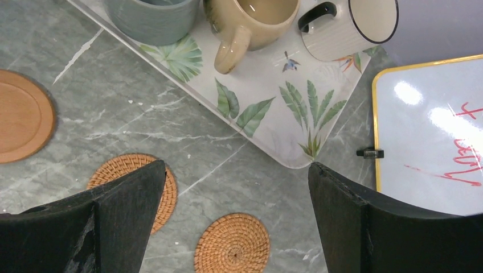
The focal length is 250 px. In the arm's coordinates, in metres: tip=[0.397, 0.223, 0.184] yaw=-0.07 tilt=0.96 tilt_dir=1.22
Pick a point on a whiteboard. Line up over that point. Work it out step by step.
Whiteboard: pixel (426, 94)
Going straight down, the gripper lands at: (189, 155)
Gap right in the picture ≈ 0.343 m
Gap up in the picture ≈ 0.090 m
Picture right, in the arm's axes = (cos(yaw), sin(yaw)) = (cos(-0.07), sin(-0.07)) = (0.998, -0.070)
Picture up, in the arm's axes = (-sin(yaw), cos(yaw)) = (0.070, 0.998)
Move = gap right · picture right + gap up · picture up = 0.343 · (0.998, -0.070) + 0.090 · (0.070, 0.998) = (0.349, 0.066) m
Goal = tip + move = (0.397, 0.223) + (0.349, 0.066) = (0.746, 0.289) m
Distance to move = √(0.349² + 0.066²) = 0.355 m
Lined up already (within 0.02 m)? 0.355 ≥ 0.02, so no
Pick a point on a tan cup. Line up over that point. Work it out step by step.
Tan cup: pixel (250, 22)
Going straight down, the gripper lands at: (189, 155)
Gap right in the picture ≈ 0.042 m
Gap up in the picture ≈ 0.132 m
Picture right, in the arm's axes = (cos(yaw), sin(yaw)) = (cos(-0.07), sin(-0.07)) = (0.998, -0.070)
Picture up, in the arm's axes = (-sin(yaw), cos(yaw)) = (0.070, 0.998)
Move = gap right · picture right + gap up · picture up = 0.042 · (0.998, -0.070) + 0.132 · (0.070, 0.998) = (0.051, 0.129) m
Goal = tip + move = (0.397, 0.223) + (0.051, 0.129) = (0.448, 0.352) m
Distance to move = √(0.051² + 0.129²) = 0.139 m
Lined up already (within 0.02 m)? 0.139 ≥ 0.02, so no
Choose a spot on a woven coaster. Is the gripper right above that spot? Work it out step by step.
Woven coaster: pixel (233, 244)
Going straight down, the gripper lands at: (189, 155)
Gap right in the picture ≈ 0.060 m
Gap up in the picture ≈ -0.120 m
Picture right, in the arm's axes = (cos(yaw), sin(yaw)) = (cos(-0.07), sin(-0.07)) = (0.998, -0.070)
Picture up, in the arm's axes = (-sin(yaw), cos(yaw)) = (0.070, 0.998)
Move = gap right · picture right + gap up · picture up = 0.060 · (0.998, -0.070) + (-0.120) · (0.070, 0.998) = (0.051, -0.124) m
Goal = tip + move = (0.397, 0.223) + (0.051, -0.124) = (0.448, 0.099) m
Distance to move = √(0.051² + (-0.124)²) = 0.134 m
Lined up (within 0.02 m)? 0.134 ≥ 0.02, so no
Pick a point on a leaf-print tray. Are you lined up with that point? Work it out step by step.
Leaf-print tray: pixel (279, 99)
Going straight down, the gripper lands at: (189, 155)
Gap right in the picture ≈ 0.126 m
Gap up in the picture ≈ 0.078 m
Picture right, in the arm's axes = (cos(yaw), sin(yaw)) = (cos(-0.07), sin(-0.07)) = (0.998, -0.070)
Picture up, in the arm's axes = (-sin(yaw), cos(yaw)) = (0.070, 0.998)
Move = gap right · picture right + gap up · picture up = 0.126 · (0.998, -0.070) + 0.078 · (0.070, 0.998) = (0.131, 0.069) m
Goal = tip + move = (0.397, 0.223) + (0.131, 0.069) = (0.528, 0.292) m
Distance to move = √(0.131² + 0.069²) = 0.148 m
Lined up (within 0.02 m)? 0.148 ≥ 0.02, so no
